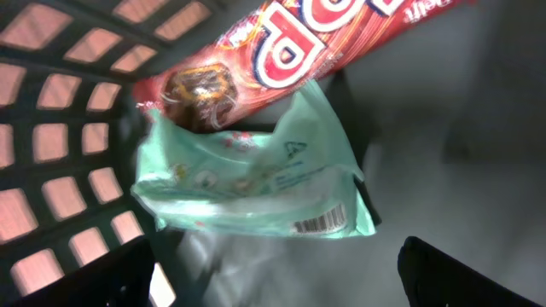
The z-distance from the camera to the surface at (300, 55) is 126mm.
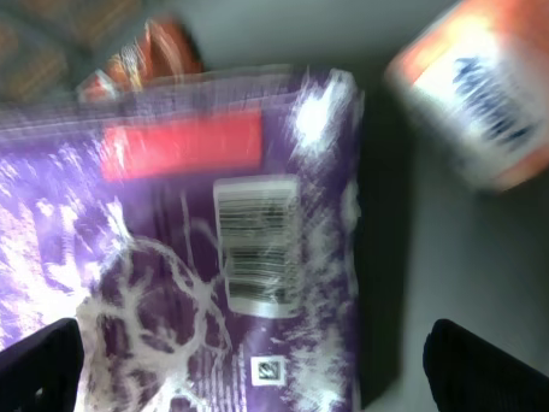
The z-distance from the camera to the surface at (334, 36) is 147mm.
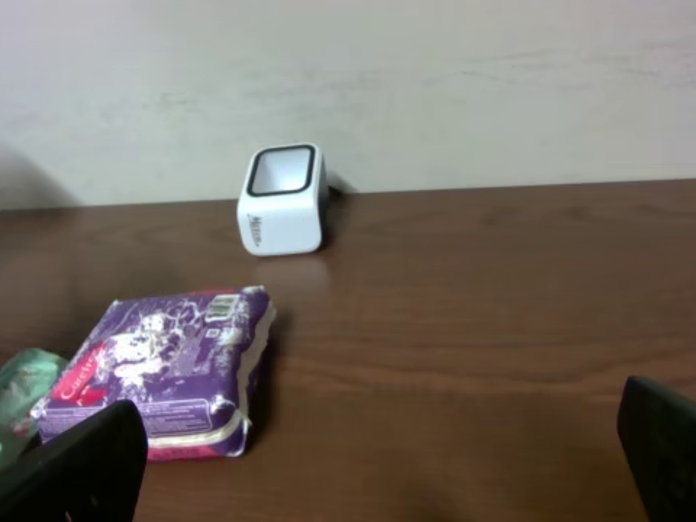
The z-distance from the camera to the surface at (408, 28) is 518mm.
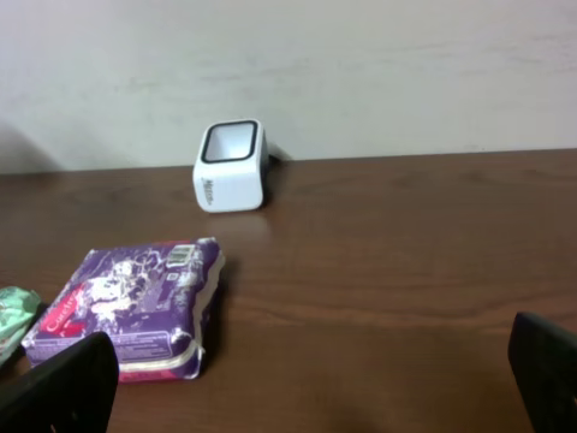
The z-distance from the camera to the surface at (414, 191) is 493mm.
